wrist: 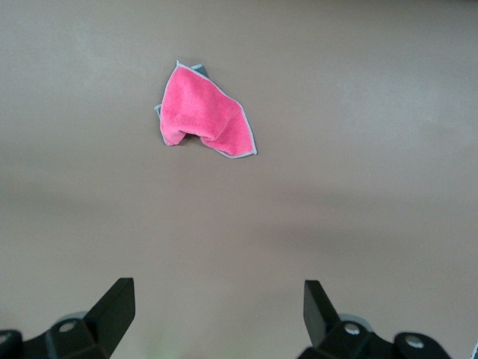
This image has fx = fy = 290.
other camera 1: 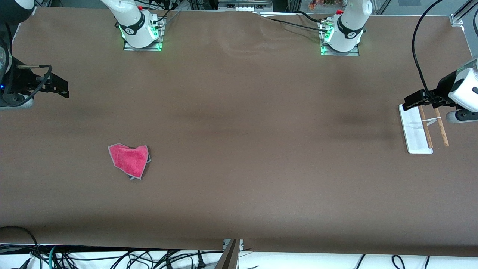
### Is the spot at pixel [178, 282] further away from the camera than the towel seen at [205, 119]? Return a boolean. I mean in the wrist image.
True

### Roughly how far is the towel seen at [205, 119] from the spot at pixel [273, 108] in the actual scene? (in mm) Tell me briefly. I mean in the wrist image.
approx 139 mm

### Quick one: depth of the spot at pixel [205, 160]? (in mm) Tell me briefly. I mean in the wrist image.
It's about 560 mm away.

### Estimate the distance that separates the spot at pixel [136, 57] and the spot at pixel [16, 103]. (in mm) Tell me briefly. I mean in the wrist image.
It's about 234 mm.

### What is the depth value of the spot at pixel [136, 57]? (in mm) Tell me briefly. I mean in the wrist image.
About 514 mm from the camera.

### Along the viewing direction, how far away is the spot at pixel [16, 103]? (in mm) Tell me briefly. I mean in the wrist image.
The spot at pixel [16, 103] sits about 519 mm away.

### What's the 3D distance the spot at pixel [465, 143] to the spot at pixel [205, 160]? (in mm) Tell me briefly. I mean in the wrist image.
Best guess: 525 mm.

